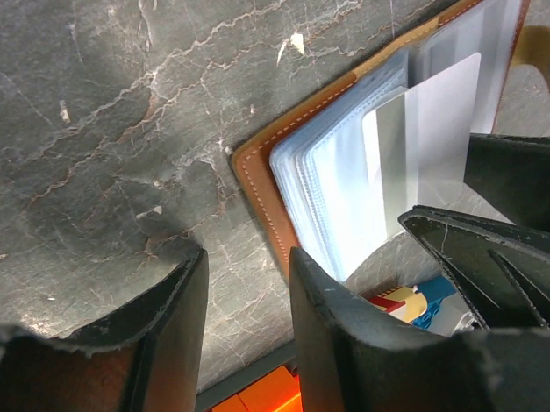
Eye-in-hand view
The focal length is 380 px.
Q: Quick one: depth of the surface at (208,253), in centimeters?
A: Approximately 15.1 cm.
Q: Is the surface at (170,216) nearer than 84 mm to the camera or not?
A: No
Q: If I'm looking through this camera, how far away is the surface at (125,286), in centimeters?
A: Around 13.4 cm.
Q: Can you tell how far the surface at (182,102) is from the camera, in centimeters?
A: The camera is 11.1 cm from the surface at (182,102).
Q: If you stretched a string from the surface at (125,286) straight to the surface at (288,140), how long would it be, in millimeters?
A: 79 mm or so.
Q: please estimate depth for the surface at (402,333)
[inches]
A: It's about 2.8 in away.
